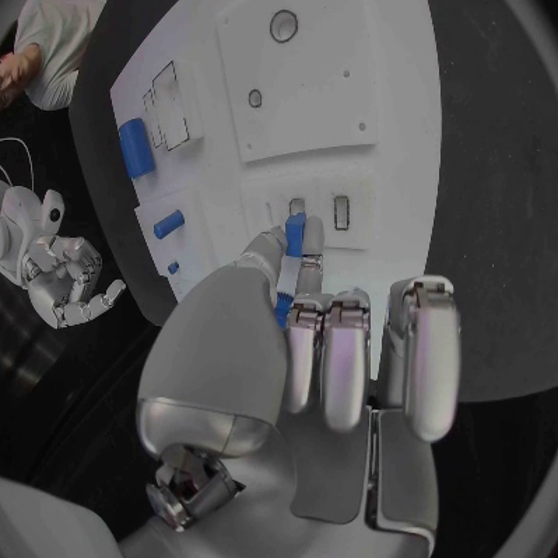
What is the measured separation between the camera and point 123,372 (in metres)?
0.869

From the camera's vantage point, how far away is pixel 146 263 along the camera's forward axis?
0.348 meters

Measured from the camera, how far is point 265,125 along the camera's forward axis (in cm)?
13.3

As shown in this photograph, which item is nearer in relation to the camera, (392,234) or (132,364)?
(392,234)

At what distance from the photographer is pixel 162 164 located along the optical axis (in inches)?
7.87

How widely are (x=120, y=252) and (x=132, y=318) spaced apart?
0.970m

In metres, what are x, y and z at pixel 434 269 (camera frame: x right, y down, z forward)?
(0.143, -0.007, 0.143)

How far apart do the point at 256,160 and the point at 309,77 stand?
74mm

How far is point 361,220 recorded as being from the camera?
0.142 metres

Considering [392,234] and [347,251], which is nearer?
[392,234]

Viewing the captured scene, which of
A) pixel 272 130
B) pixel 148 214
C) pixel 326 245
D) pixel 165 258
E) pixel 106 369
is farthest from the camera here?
pixel 106 369

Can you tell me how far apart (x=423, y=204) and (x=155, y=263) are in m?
0.369

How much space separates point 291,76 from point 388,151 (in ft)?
0.271

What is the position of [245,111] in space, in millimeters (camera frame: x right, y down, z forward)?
(-27, -110, 132)

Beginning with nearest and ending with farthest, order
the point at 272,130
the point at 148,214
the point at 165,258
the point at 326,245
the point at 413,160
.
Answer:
the point at 413,160
the point at 272,130
the point at 326,245
the point at 148,214
the point at 165,258

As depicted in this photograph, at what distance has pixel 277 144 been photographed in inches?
5.43

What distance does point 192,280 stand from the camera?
267mm

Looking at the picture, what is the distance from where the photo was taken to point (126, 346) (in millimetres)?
1025

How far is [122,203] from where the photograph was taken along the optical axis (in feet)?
0.937

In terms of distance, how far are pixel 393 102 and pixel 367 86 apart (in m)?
0.022

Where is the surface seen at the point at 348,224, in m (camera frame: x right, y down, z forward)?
(0.057, -0.035, 0.148)

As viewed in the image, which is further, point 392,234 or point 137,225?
point 137,225

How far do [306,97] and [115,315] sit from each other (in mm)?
1439
